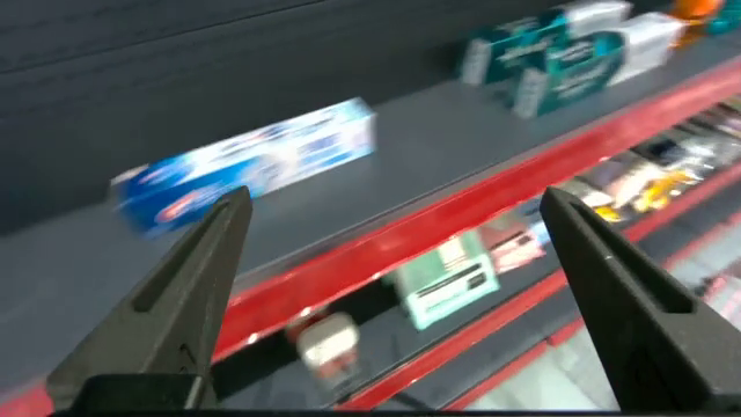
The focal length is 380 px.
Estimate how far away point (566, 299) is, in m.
1.120
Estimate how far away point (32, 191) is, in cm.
36.4
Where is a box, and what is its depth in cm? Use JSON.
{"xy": [271, 156], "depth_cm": 31.1}
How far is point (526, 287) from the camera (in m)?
0.735
